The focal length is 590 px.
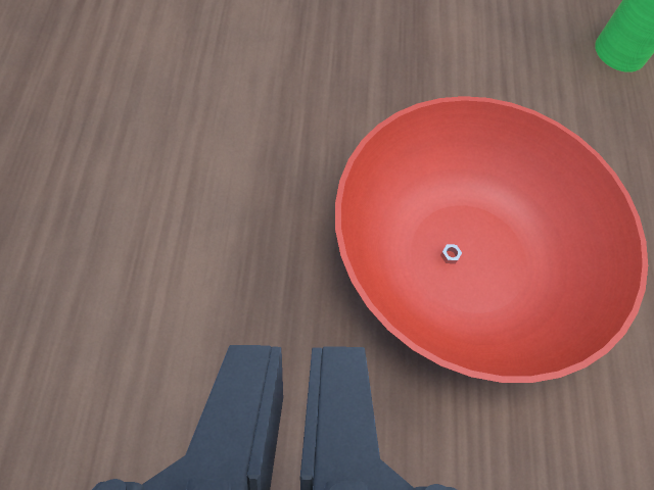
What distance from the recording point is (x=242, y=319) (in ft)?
1.020

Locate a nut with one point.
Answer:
(452, 249)

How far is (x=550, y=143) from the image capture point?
0.335m

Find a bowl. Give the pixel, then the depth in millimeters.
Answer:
[511,234], 343 millimeters

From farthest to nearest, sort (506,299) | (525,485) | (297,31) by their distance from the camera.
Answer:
1. (297,31)
2. (506,299)
3. (525,485)

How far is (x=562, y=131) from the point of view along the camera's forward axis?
328mm

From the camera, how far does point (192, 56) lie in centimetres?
38.4

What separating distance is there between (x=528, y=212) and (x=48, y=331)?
10.55 inches

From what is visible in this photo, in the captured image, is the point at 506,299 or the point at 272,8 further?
the point at 272,8

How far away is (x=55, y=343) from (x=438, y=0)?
1.107 ft

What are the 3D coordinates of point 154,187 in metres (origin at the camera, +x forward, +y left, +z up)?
(0.340, 0.097, 0.033)

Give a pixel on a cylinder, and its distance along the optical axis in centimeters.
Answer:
(638,32), 38.4 centimeters

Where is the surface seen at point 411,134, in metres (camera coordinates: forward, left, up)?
(0.333, -0.048, 0.062)

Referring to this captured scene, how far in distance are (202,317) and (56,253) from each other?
0.085 metres

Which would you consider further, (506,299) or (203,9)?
(203,9)

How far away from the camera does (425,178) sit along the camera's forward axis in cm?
34.6

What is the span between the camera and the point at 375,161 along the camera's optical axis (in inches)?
12.74

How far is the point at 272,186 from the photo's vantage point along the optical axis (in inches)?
13.67

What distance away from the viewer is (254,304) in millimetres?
315

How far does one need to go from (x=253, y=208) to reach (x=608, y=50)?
0.273 metres
